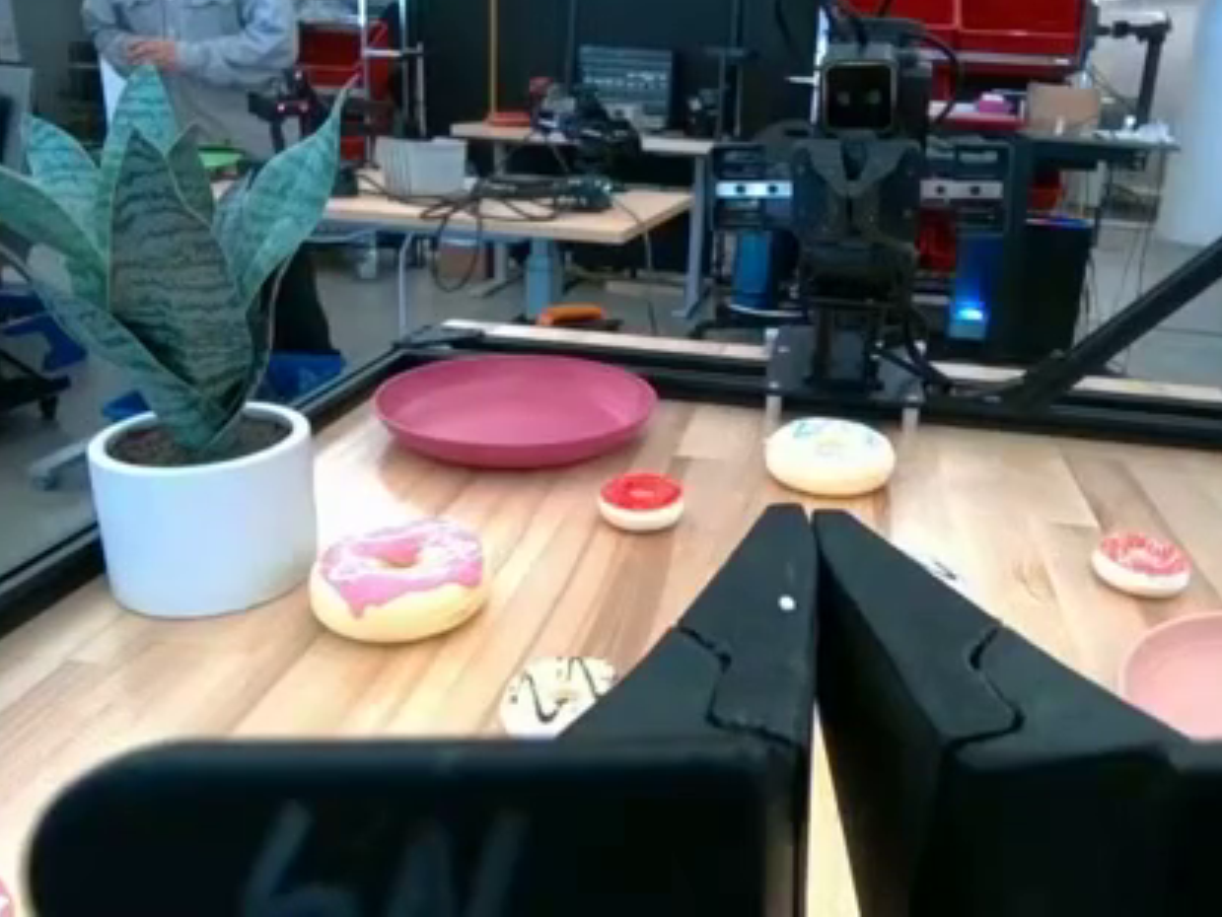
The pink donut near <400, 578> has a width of 7.7 cm.
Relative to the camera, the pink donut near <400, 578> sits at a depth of 43.5 cm.
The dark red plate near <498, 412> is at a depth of 69.6 cm.
